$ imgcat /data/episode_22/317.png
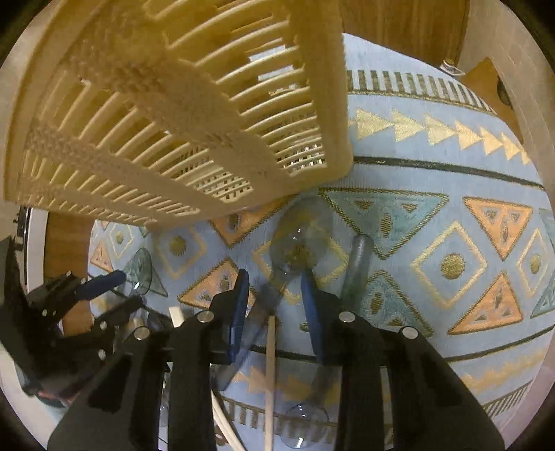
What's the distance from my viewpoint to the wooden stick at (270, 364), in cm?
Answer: 13.5
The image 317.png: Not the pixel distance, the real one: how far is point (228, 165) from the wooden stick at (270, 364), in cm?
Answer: 13.8
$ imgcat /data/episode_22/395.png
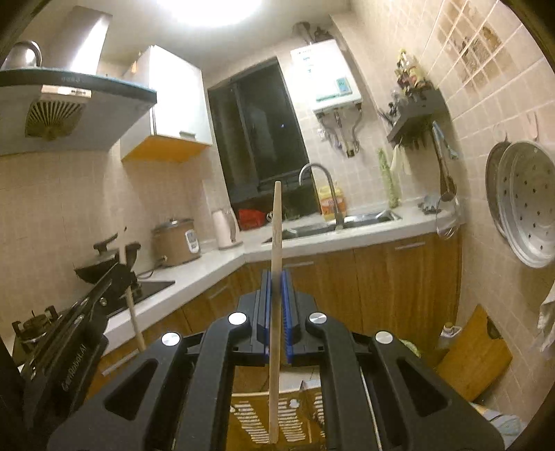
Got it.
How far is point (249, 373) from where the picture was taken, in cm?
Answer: 86.6
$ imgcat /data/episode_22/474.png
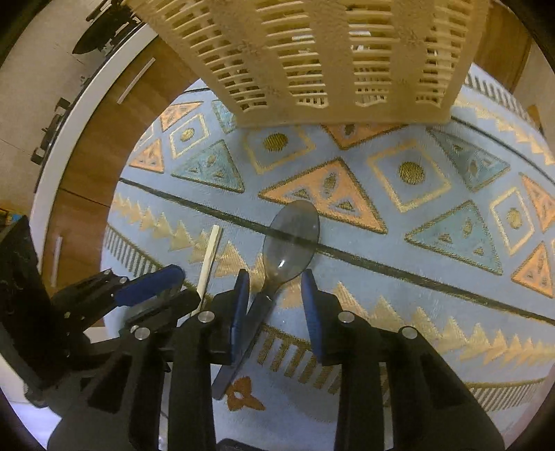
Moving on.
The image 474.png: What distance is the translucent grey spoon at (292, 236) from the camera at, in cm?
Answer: 13.5
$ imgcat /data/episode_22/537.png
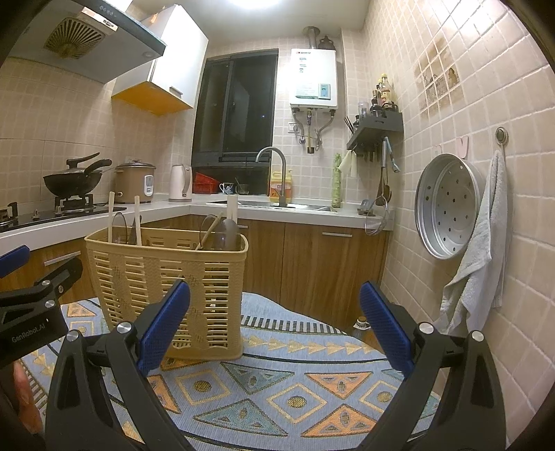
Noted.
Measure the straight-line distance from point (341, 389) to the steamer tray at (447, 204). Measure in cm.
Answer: 54.5
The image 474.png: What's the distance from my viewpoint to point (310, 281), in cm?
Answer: 11.0
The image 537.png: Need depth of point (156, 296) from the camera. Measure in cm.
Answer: 18.9
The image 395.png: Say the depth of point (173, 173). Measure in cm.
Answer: 139.9
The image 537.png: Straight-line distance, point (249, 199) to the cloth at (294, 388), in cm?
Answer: 141.2
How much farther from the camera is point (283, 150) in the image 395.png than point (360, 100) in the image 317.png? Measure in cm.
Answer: 137.2
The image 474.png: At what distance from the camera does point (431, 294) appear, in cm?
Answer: 10.2
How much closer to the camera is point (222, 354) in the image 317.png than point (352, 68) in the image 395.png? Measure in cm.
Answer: 103.3
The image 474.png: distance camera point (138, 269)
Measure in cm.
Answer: 18.3
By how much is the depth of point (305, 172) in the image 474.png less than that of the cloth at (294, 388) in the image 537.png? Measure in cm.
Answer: 4.2
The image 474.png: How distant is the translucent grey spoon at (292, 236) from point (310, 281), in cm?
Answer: 3.5
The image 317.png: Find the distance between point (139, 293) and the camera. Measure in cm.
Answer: 18.3
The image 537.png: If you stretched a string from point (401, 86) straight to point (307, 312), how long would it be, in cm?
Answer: 122.2
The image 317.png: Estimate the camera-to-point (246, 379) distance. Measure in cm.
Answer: 13.8
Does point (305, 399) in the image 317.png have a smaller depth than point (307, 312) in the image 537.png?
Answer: Yes.
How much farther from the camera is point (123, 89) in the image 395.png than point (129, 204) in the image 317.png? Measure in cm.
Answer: 43.3
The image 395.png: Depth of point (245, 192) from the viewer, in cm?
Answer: 167.6
